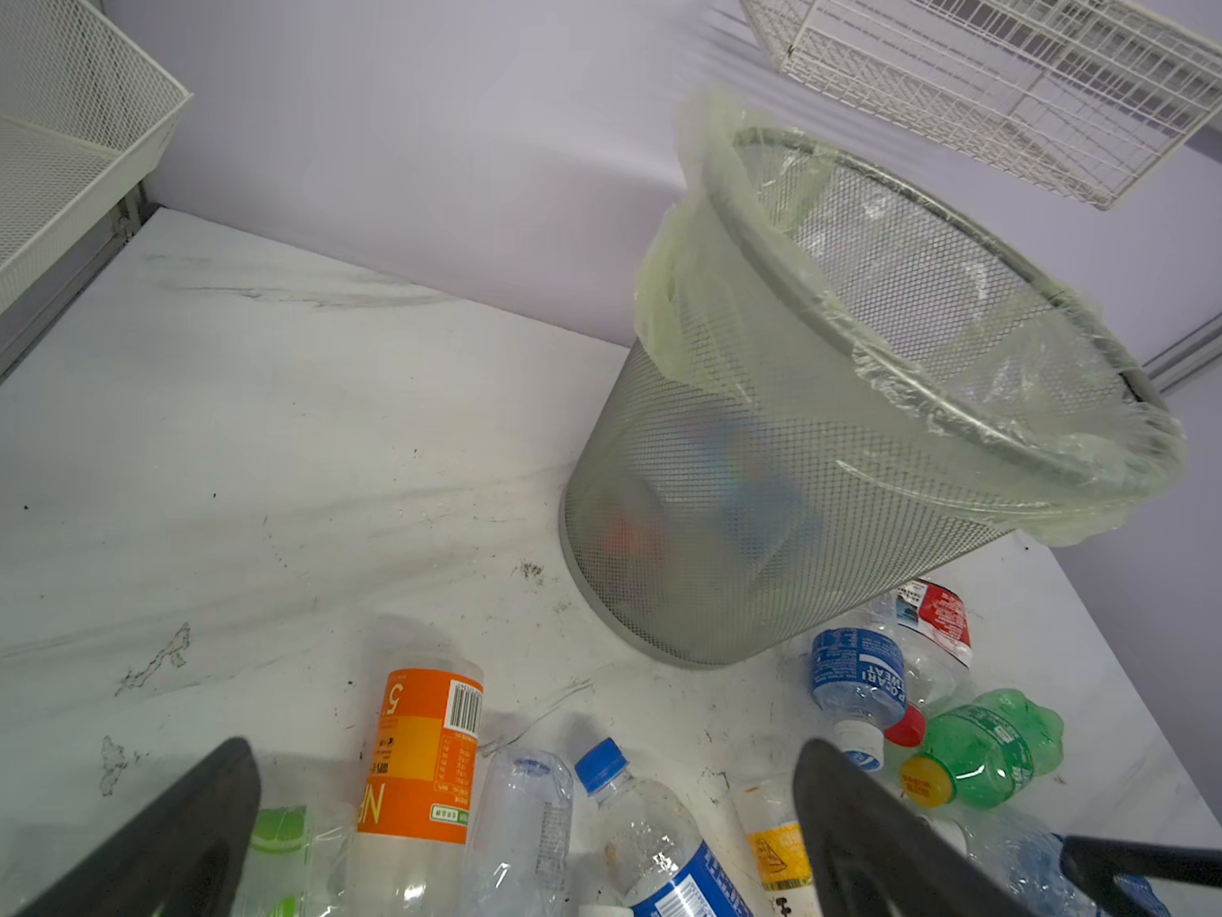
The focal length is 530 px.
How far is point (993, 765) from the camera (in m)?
0.399
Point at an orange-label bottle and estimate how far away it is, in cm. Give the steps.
Location: (415, 802)
Edges: (374, 748), (474, 760)
Size in the image = sqrt((474 - 374)**2 + (760 - 748)**2) = 101 px
Physical size ~ 5.4 cm
Depth = focal length * physical size / size in the image = 530 * 5.4 / 101 = 28.3 cm
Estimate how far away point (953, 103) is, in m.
0.464
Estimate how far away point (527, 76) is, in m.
0.474
